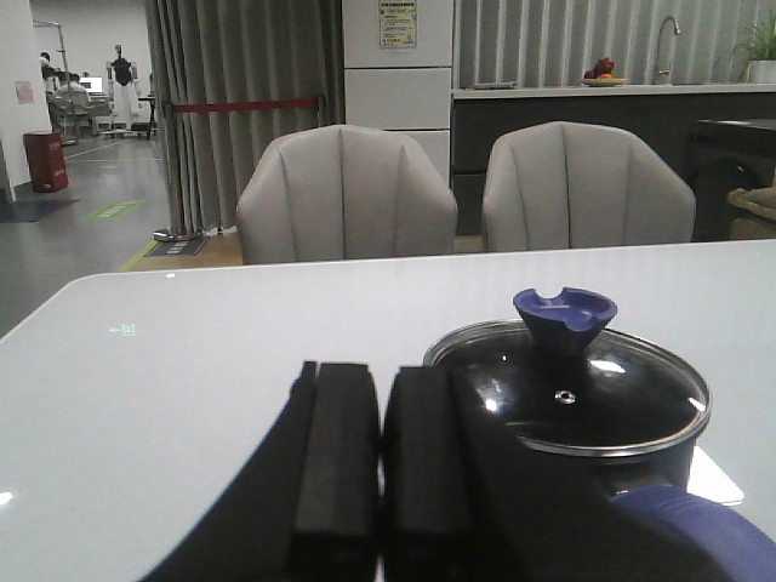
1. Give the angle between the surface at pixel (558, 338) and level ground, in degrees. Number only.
60
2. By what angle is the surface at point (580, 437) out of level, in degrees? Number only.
2
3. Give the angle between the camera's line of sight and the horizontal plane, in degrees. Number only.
20
